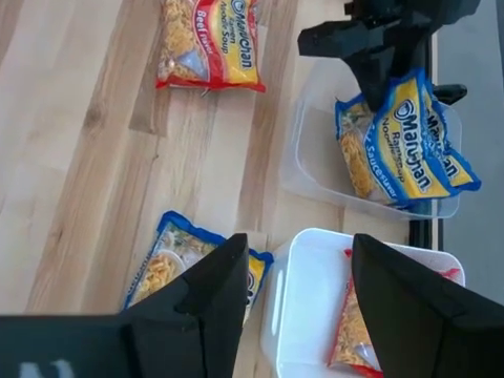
The round logo located at (404, 110), relative to the gripper: left side or right side?
Options: left | right
Answer: right
How much higher or lower than the tool line is the round logo located at (404, 110), as seen by the wrist camera?
Answer: Up: 1.0 centimetres.
What's the left/right, up/down, in/out move that gets the jaws onto the white bin located at (309, 278)?
Options: left: 3.5 centimetres, down: 17.1 centimetres, forward: 23.0 centimetres | right: 3.5 centimetres, up: 17.1 centimetres, forward: 23.0 centimetres | right: 3.5 centimetres, down: 17.1 centimetres, forward: 23.0 centimetres | left: 3.5 centimetres, up: 17.1 centimetres, forward: 23.0 centimetres
Answer: right: 3.5 centimetres, down: 17.1 centimetres, forward: 23.0 centimetres
How far are the fingers' ends from the packet located at (208, 48)?
Options: 32.1 centimetres | 16.6 centimetres
Answer: 32.1 centimetres
